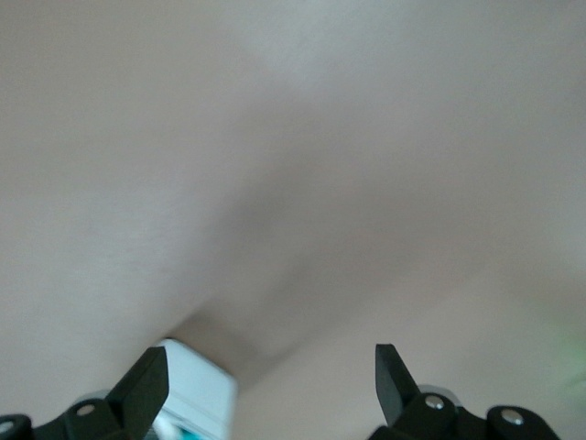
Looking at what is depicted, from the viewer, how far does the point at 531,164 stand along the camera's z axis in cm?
44.7

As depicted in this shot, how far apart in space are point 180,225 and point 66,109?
193 mm

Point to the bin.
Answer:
(197, 390)

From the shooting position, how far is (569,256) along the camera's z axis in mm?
498

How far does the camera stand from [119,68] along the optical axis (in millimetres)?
402

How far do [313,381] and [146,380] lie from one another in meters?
0.516

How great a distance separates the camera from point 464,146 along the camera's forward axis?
440 mm

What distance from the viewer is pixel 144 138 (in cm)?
43.5

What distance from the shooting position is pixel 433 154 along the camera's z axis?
44.4cm

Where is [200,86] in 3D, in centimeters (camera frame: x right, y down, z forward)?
(-11.1, -15.7, 41.1)

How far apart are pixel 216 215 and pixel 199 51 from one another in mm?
200

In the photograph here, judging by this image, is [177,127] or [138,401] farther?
[177,127]

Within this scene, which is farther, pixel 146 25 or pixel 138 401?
pixel 146 25

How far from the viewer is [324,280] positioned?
515 mm

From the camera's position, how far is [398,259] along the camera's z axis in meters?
0.502

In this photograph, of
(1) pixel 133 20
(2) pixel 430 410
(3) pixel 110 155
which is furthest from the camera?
(3) pixel 110 155

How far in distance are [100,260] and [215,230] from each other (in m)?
0.176

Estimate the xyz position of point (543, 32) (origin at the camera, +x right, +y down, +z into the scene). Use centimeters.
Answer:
(27.4, -20.9, 38.8)
